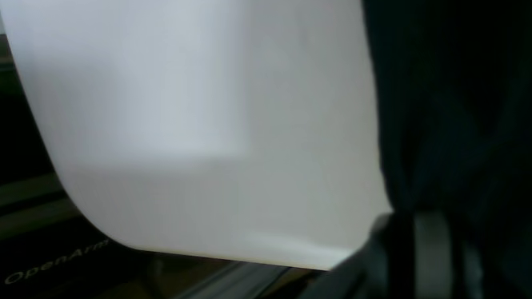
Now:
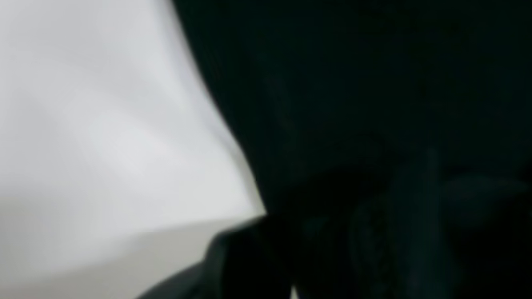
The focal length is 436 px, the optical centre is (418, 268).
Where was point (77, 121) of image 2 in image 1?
out of view
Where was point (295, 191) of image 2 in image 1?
moved
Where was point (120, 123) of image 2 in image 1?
out of view
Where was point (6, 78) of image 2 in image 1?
out of view
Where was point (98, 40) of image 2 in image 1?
out of view
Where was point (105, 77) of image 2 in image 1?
out of view
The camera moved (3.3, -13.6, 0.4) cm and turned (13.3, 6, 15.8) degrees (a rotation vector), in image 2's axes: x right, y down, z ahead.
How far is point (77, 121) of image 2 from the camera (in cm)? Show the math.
Same point in image 1: out of view, so can't triangulate
Estimated depth ~ 13.1 cm
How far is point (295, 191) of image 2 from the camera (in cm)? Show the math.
Same point in image 1: it moved, so can't triangulate
Estimated depth ~ 11.7 cm
